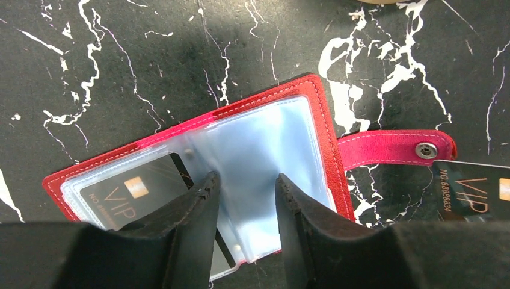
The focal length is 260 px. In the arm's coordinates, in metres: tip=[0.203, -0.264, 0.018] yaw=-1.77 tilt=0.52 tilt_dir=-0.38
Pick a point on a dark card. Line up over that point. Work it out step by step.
Dark card: at (122, 198)
Going straight down, the gripper lands at: (246, 177)
Gap right in the picture ≈ -0.066 m
Gap up in the picture ≈ -0.003 m
Picture right, in the arm's axes = (cos(yaw), sin(yaw)) = (cos(-1.77), sin(-1.77)) = (-0.198, -0.980)
Picture up, in the arm's axes = (-sin(yaw), cos(yaw)) = (0.980, -0.198)
Move = gap right * picture right + gap up * picture up = -0.066 * (-0.198, -0.980) + (-0.003) * (0.980, -0.198) = (0.010, 0.065) m
New position = tip + move = (0.203, -0.264) + (0.010, 0.065) = (0.213, -0.199) m
Length of the move = sqrt(0.010^2 + 0.065^2) = 0.066 m
Already lined up (within 0.02 m)? 0.066 >= 0.02, so no
